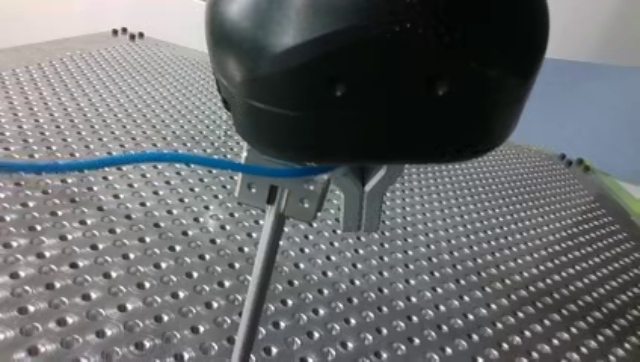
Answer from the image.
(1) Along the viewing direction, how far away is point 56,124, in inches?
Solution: 16.1 inches
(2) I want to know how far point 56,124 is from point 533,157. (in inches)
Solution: 25.0 inches
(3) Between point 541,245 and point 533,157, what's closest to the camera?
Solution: point 541,245
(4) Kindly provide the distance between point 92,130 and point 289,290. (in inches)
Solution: 10.1 inches
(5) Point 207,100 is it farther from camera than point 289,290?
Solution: yes
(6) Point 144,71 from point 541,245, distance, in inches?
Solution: 20.6 inches
